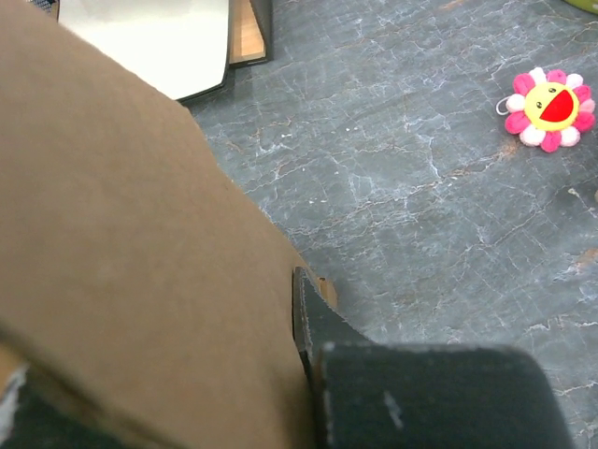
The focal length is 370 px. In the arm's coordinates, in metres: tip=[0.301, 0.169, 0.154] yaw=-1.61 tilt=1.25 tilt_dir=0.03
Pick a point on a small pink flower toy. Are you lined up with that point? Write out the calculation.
Small pink flower toy: at (551, 105)
Spot straight below the gripper: (334, 320)
Gap right in the picture ~ 0.180 m
Gap up in the picture ~ 0.153 m
Picture right, in the arm's axes = (cos(yaw), sin(yaw)) = (cos(-1.61), sin(-1.61)) = (-0.039, -0.999)
Picture up, in the arm's axes = (-sin(yaw), cos(yaw)) = (0.999, -0.039)
Move = gap right * picture right + gap up * picture up = 0.180 * (-0.039, -0.999) + 0.153 * (0.999, -0.039) = (0.146, -0.186) m
Target = tip + move = (0.301, 0.169) + (0.146, -0.186) = (0.447, -0.017) m
Length of the move = sqrt(0.146**2 + (-0.186)**2) = 0.236 m
Lined up (within 0.02 m)? 0.236 >= 0.02, so no
